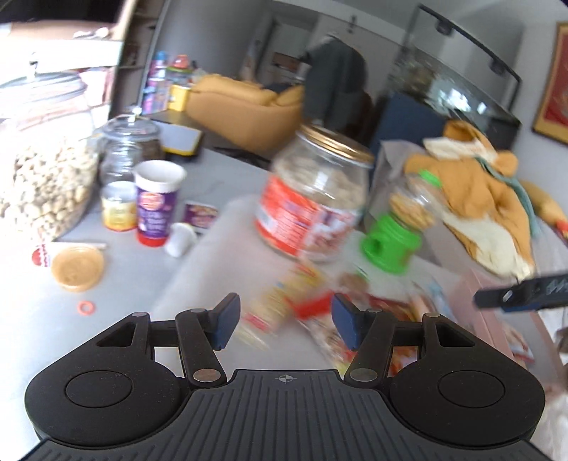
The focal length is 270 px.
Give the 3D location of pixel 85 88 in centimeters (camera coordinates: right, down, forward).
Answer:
(-32.7, -24.0, 29.1)

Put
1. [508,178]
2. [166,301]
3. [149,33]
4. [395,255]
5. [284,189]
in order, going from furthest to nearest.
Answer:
[149,33] → [508,178] → [395,255] → [284,189] → [166,301]

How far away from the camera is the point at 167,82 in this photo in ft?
7.77

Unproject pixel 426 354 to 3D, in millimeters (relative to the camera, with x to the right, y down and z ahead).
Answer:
(41, 35, 63)

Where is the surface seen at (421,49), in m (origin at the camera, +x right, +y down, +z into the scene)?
(0.820, -1.114, 1.148)

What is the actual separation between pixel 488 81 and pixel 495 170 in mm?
1523

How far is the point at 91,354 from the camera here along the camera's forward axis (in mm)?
57

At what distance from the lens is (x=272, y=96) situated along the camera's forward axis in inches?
52.69

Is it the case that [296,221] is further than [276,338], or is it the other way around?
[296,221]

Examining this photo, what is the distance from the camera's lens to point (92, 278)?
0.980 ft

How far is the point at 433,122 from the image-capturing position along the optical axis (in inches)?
51.84

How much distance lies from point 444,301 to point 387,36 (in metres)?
5.15

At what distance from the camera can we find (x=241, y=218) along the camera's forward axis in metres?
0.34

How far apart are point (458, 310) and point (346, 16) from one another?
5.29m

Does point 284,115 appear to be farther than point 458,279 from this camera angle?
Yes

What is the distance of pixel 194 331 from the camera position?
8.1 cm

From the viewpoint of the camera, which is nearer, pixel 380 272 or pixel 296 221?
pixel 296 221

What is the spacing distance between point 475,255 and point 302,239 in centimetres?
78.0

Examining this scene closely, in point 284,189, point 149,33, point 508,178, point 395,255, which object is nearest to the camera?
point 284,189

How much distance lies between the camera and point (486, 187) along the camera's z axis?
0.88m

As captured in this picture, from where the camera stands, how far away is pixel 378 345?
0.240 feet

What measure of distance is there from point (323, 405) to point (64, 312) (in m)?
0.36

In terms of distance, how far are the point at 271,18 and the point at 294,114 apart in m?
4.46
